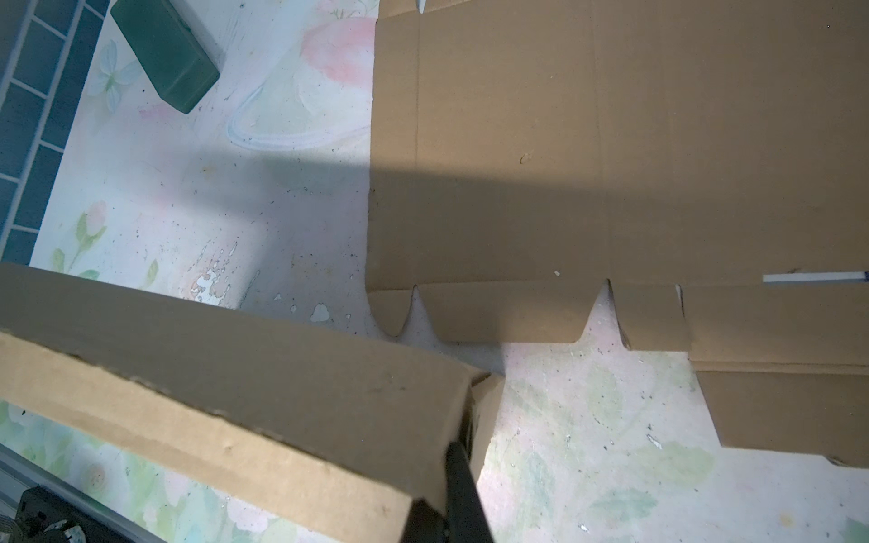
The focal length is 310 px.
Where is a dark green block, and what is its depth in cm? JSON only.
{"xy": [164, 51], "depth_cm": 37.6}
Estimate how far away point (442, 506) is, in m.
0.071
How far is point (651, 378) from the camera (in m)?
0.228
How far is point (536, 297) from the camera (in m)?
0.250
